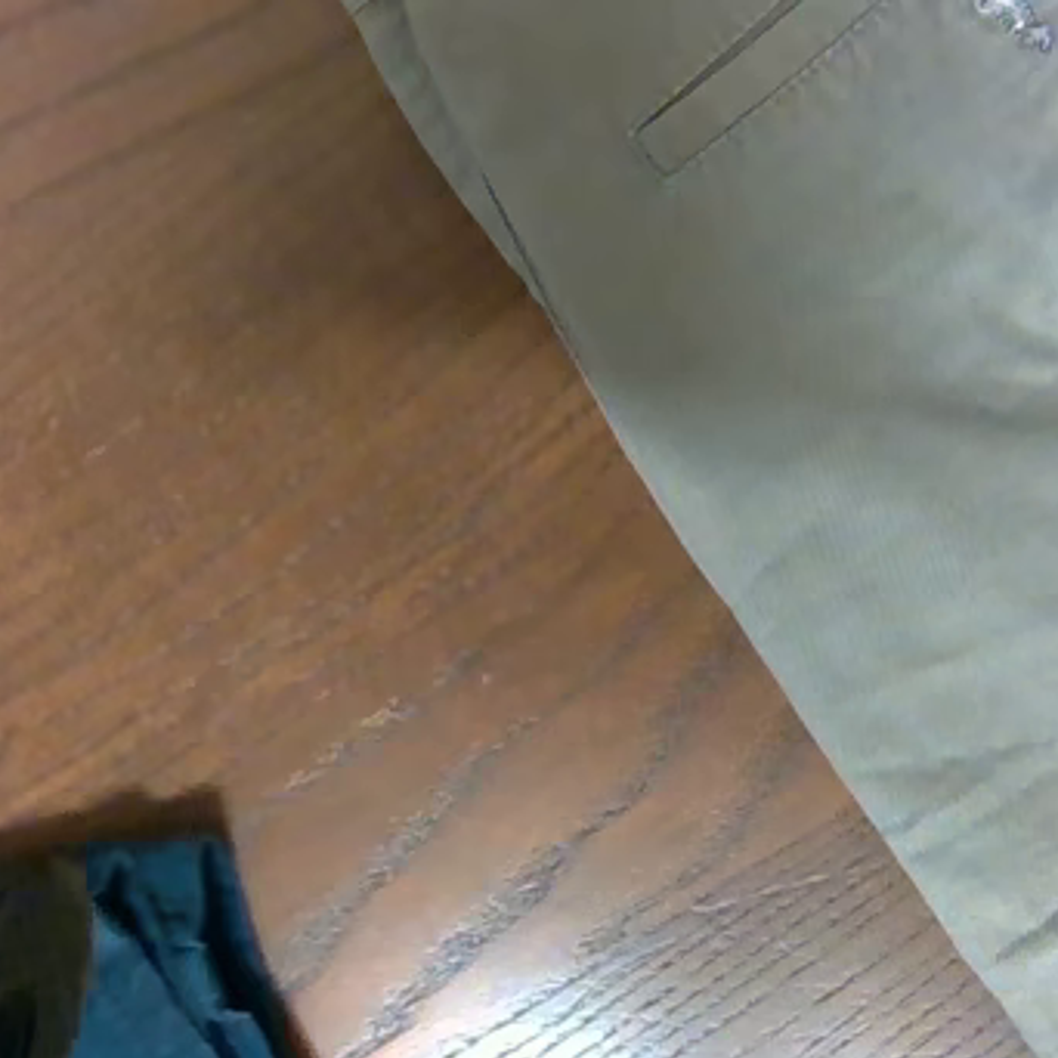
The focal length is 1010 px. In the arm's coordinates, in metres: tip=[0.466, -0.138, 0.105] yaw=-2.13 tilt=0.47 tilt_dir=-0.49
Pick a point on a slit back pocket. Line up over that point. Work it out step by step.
Slit back pocket: at (784, 60)
Spot straight below the gripper: (593, 746)
Error right in the image ≈ 0.037 m
Error up in the image ≈ 0.132 m
Image right, in the arm's axes = (cos(yaw), sin(yaw)) = (cos(-2.13), sin(-2.13)) = (-0.531, -0.848)
Image up, in the arm's axes = (-sin(yaw), cos(yaw)) = (0.848, -0.531)
Move = error right × image right + error up × image up = 0.037 × (-0.531, -0.848) + 0.132 × (0.848, -0.531) = (0.092, -0.101) m
Target = tip + move = (0.466, -0.138) + (0.092, -0.101) = (0.558, -0.239) m
Length of the move = √(0.092² + (-0.101)²) = 0.137 m
Lined up to begin with (within 0.02 m)? 0.137 ≥ 0.02, so no
